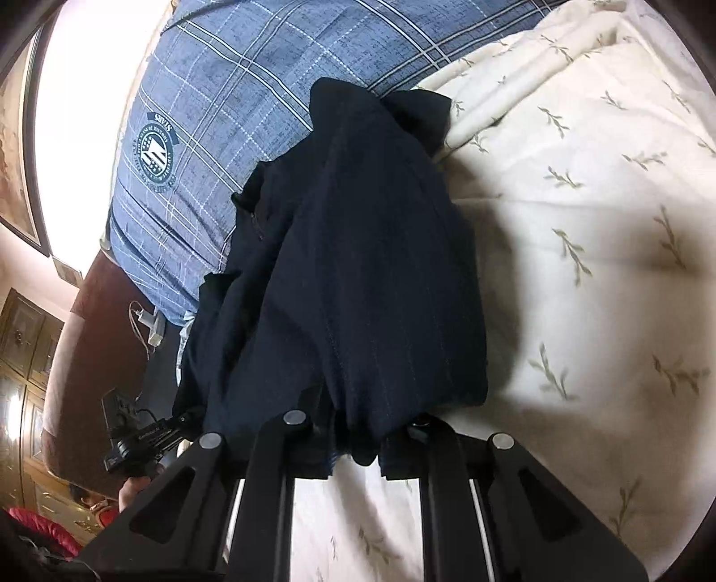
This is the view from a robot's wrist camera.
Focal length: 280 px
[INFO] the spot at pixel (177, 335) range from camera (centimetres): 64.2
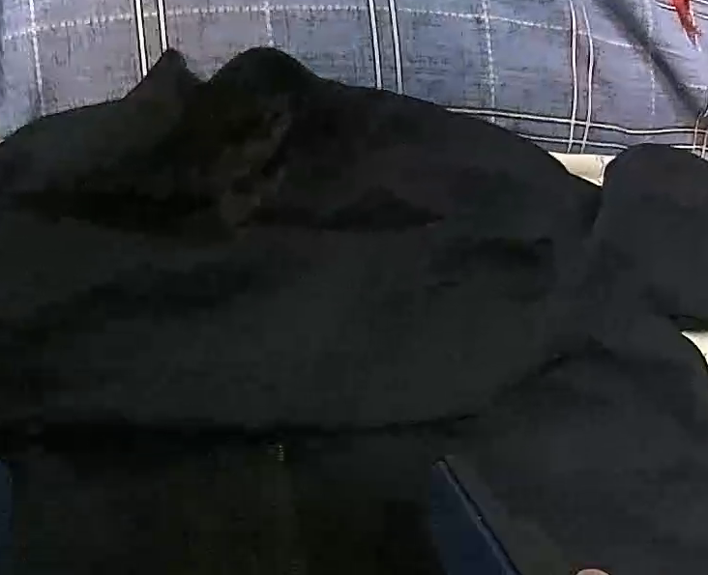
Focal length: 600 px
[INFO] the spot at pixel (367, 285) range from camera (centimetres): 33.1
